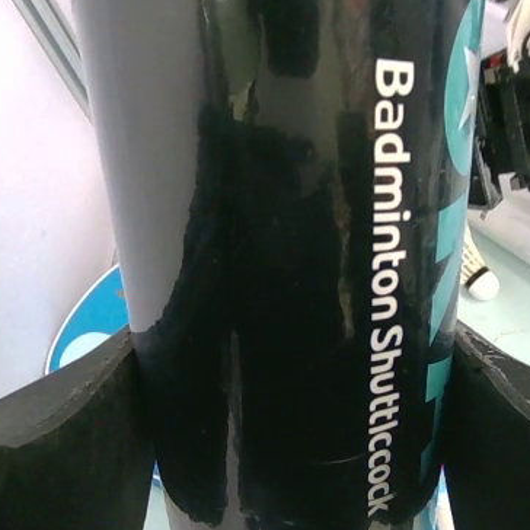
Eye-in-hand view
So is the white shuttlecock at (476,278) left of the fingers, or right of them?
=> Right
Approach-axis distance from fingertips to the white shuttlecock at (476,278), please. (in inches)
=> 8.8 in
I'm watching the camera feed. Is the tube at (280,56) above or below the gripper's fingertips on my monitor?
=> Above
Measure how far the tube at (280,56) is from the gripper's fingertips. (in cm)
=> 8.8 cm
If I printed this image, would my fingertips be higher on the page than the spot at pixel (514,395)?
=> Yes
